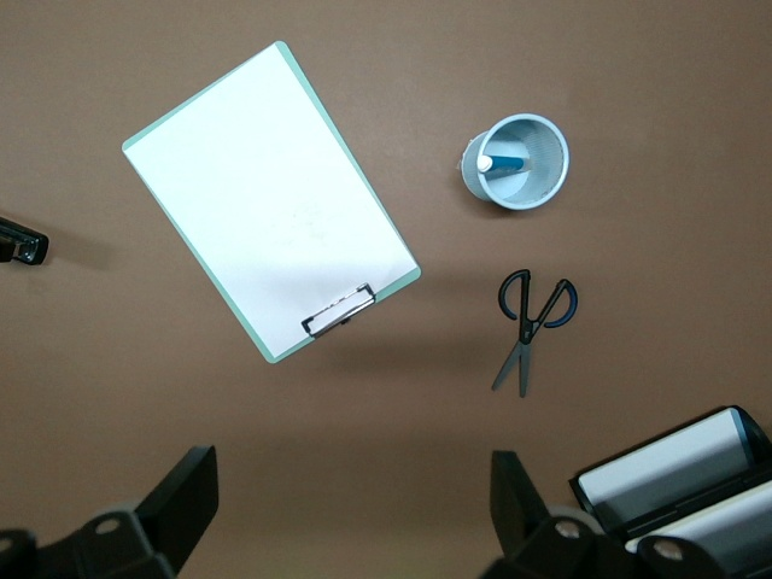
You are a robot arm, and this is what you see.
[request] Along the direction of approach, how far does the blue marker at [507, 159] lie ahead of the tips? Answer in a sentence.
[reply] The fingertips would come level with the blue marker at [507, 159] after a forward move of 0.341 m.
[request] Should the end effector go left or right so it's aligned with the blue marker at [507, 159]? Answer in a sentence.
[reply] From the hand's current position, the blue marker at [507, 159] is to the right.
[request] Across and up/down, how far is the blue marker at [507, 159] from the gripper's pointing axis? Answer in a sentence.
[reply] Aligning the claw with the blue marker at [507, 159] in the end effector's frame takes 0.137 m right and 0.159 m up.
